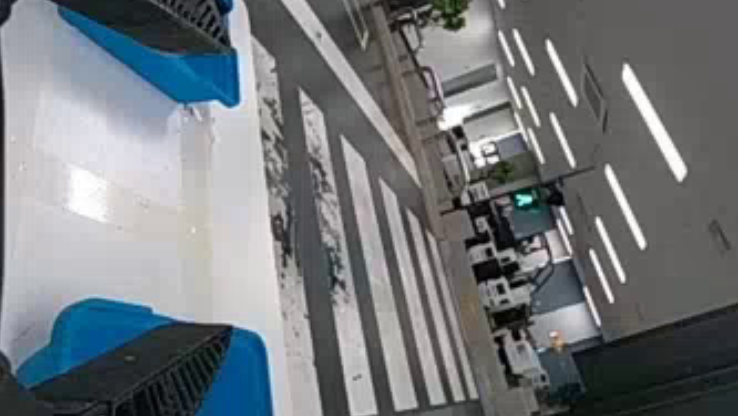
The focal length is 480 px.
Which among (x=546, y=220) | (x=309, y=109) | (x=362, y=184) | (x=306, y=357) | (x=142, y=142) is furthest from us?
(x=546, y=220)

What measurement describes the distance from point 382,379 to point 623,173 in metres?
4.405

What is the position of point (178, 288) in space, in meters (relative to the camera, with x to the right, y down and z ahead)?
(-0.210, 0.089, 0.555)

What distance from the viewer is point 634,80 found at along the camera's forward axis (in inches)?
172.25

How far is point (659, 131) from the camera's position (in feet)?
13.749

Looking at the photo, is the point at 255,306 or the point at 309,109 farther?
the point at 309,109

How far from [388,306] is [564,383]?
9816mm

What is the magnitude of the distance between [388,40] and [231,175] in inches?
302.24

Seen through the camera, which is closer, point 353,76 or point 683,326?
point 683,326

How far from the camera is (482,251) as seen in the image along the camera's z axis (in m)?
9.413

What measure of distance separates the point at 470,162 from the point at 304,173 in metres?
5.513

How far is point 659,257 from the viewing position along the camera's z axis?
5648mm

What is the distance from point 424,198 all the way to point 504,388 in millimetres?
2960

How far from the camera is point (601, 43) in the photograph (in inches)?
195.82

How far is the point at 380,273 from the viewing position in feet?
12.899

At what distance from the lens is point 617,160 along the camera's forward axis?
19.474 feet

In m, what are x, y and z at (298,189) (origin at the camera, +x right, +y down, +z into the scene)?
(-0.419, -0.117, 2.927)

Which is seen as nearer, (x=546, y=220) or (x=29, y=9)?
(x=29, y=9)

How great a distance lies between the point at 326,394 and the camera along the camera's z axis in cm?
245.1

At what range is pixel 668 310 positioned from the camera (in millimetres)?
5972

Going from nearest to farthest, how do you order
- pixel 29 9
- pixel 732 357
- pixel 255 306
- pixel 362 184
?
pixel 29 9, pixel 255 306, pixel 732 357, pixel 362 184

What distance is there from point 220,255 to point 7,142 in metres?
0.273

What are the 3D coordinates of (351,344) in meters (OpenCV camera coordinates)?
(-0.100, 0.813, 2.935)
